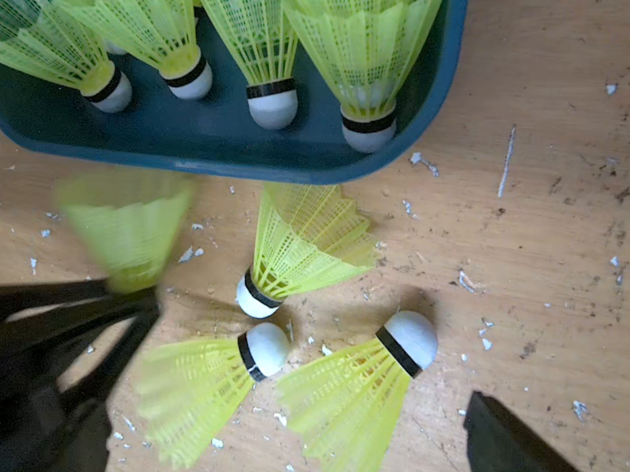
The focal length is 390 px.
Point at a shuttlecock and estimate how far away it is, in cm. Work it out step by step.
Pixel: (196, 380)
Edge pixels: (167, 345), (236, 409)
Size in pixels = sqrt((236 - 167)^2 + (409 - 345)^2) = 94 px
Real size ≈ 5.0 cm
Distance from the camera = focal length * real size / size in pixels = 390 * 5.0 / 94 = 20.7 cm
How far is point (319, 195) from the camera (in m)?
0.202
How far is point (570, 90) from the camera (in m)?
0.176
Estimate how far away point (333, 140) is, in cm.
21.0
